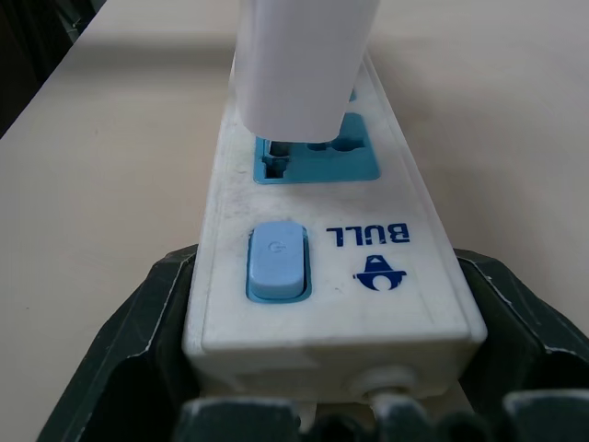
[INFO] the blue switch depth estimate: 6.9 cm
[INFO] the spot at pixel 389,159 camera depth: 9.3 cm
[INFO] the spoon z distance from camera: No spoon in this image
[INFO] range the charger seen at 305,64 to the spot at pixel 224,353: 5.2 cm
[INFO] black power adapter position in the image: Not visible
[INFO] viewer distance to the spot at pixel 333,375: 6.8 cm
